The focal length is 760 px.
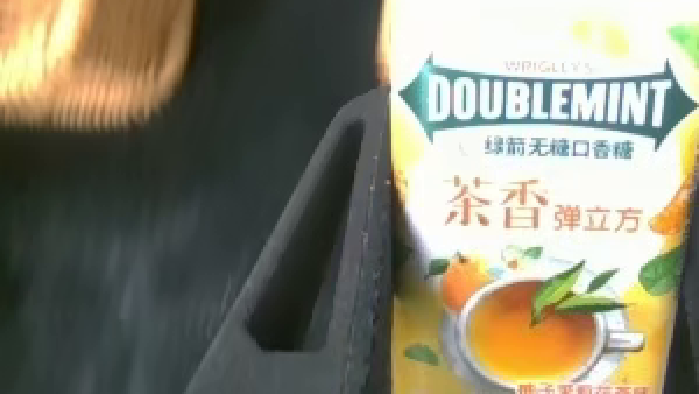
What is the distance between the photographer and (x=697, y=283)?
4.08 inches

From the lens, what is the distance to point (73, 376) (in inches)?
10.87

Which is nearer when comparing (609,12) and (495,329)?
(609,12)

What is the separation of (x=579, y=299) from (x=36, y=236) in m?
0.222

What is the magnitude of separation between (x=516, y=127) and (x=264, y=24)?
0.182 meters

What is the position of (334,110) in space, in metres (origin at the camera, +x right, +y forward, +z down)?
(-0.004, 0.259, -0.029)

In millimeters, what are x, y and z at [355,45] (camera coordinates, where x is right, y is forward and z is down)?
(3, 258, -52)

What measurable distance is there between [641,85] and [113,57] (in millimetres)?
174

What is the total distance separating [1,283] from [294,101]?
0.118m

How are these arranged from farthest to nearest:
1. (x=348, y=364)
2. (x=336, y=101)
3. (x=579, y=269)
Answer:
1. (x=336, y=101)
2. (x=579, y=269)
3. (x=348, y=364)

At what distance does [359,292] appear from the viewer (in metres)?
0.087

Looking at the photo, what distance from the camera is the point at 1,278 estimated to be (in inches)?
11.08

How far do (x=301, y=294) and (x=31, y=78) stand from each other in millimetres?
142

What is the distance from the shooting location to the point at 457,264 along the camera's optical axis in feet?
0.348

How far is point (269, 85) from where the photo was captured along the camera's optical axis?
264 mm

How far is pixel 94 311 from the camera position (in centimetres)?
27.5

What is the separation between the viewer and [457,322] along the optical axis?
110 mm

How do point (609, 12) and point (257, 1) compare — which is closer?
point (609, 12)

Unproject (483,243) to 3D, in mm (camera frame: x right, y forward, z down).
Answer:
(19, 104, 6)

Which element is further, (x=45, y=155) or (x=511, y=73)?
(x=45, y=155)

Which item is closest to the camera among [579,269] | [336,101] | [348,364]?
[348,364]

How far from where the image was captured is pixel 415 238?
4.17 inches
